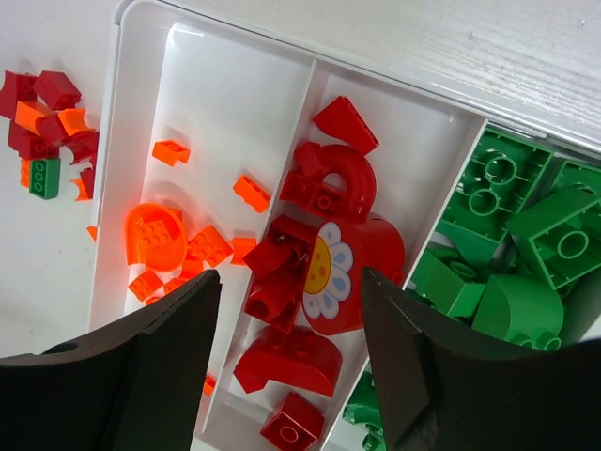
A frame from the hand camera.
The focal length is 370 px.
If this photo were printed on clear film and viewed from the front, would the small orange brick @ (238, 243) be on the left or right of the green brick @ (44, 169)?
A: left
B: right
B
Scanning upward from the bottom edge of the image, which of the green brick @ (44, 169) or the small orange brick @ (238, 243) do you hit first?
A: the small orange brick
B: the green brick
A
Suppose someone at the camera is told the small orange brick @ (238, 243) is rightward of the green brick @ (44, 169). Were they told the truth?
A: no
B: yes
B
Moving the small orange lego @ (167, 150) away from the photo's centre by pulling: which side is the puller on, right or left?
A: right
B: left
B
Counting pixel rows from the top of the image, which of the green brick @ (44, 169) or the small orange brick @ (238, 243) has the lower row index?
A: the green brick
B: the small orange brick
A
